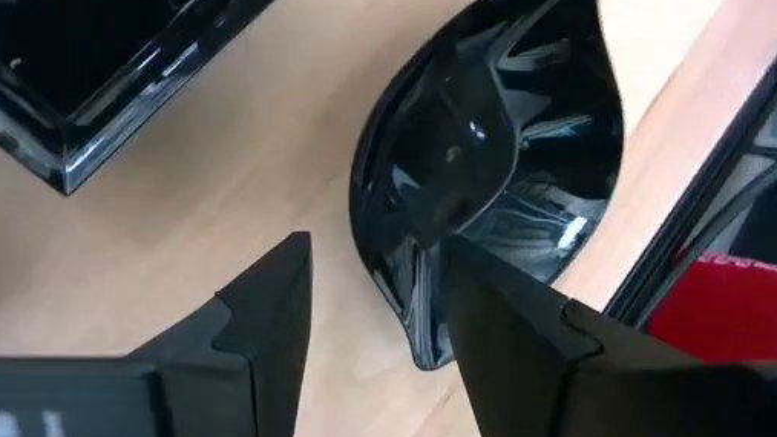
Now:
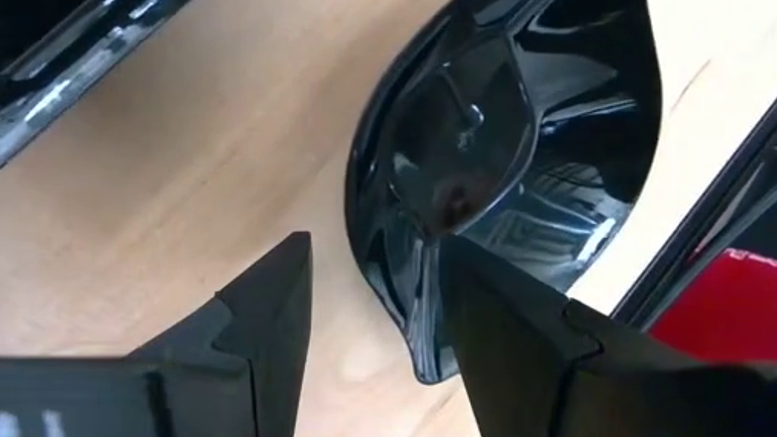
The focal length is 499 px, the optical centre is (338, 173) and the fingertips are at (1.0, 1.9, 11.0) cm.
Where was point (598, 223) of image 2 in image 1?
[569, 220]
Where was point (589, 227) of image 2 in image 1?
[562, 223]
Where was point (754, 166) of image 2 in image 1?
[727, 172]
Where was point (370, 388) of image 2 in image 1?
[377, 387]
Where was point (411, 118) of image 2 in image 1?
[406, 137]
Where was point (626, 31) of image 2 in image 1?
[587, 58]
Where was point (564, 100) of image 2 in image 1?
[537, 116]
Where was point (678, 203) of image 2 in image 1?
[658, 205]
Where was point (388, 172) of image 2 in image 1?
[387, 184]
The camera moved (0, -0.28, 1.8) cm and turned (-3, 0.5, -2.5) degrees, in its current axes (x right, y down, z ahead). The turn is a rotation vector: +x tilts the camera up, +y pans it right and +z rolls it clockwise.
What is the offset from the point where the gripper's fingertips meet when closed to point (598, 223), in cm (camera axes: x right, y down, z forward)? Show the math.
Same point in image 1: (569, 220)
Lens distortion: small
With the camera's turn undone = (569, 220) rotated by (3, -0.5, 2.5) degrees = (561, 203)
Disparity in x = 561 − 598 = -37 px
Pixels from centre = 561 − 338 = 223 px
Depth = (focal length × move right − pixels from centre × move ahead) ÷ disparity = (499 × 0 − 223 × 1.8) ÷ (-37) = (0 − 401.4) ÷ (-37) = -401.4 ÷ (-37) = 10.8 cm
Right of the camera = (x − centre x) × depth ÷ focal length = (598 − 338) × 10.8 ÷ 499 = 5.6 cm
Down from the camera = (y − centre y) × depth ÷ focal length = (223 − 173) × 10.8 ÷ 499 = 1.1 cm
Offset = (right, down, depth) − fingertips = (5.6, 1.1, 10.8) − (1.0, 1.9, 11.0) = (4.6, -0.8, -0.2) cm
Would the fingertips close on that exact spot? maybe
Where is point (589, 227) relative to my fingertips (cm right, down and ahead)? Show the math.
Same point in image 1: (562, 223)
Lens distortion: small
With the camera's turn undone = (562, 223) rotated by (3, -0.5, 2.5) degrees = (554, 206)
Disparity in x = 554 − 589 = -35 px
Pixels from centre = 554 − 338 = 216 px
Depth = (focal length × move right − pixels from centre × move ahead) ÷ disparity = (499 × 0 − 216 × 1.8) ÷ (-35) = (0 − 388.8) ÷ (-35) = -388.8 ÷ (-35) = 11.1 cm
Right of the camera = (x − centre x) × depth ÷ focal length = (589 − 338) × 11.1 ÷ 499 = 5.6 cm
Down from the camera = (y − centre y) × depth ÷ focal length = (227 − 173) × 11.1 ÷ 499 = 1.2 cm
Offset = (right, down, depth) − fingertips = (5.6, 1.2, 11.1) − (1.0, 1.9, 11.0) = (4.6, -0.7, 0.1) cm
Would the fingertips close on that exact spot? maybe
